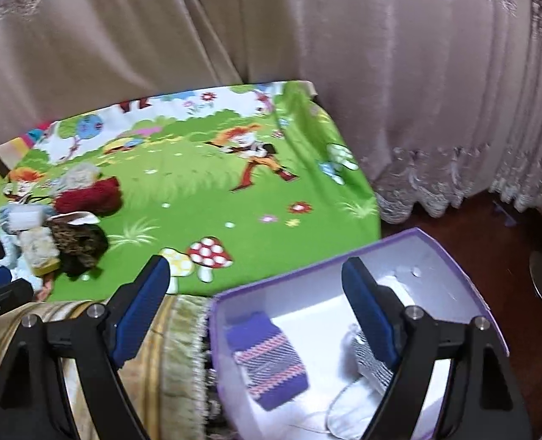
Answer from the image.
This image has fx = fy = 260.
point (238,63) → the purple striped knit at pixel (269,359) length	73.1 cm
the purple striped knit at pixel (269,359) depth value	30.1 cm
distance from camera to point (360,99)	67.6 cm
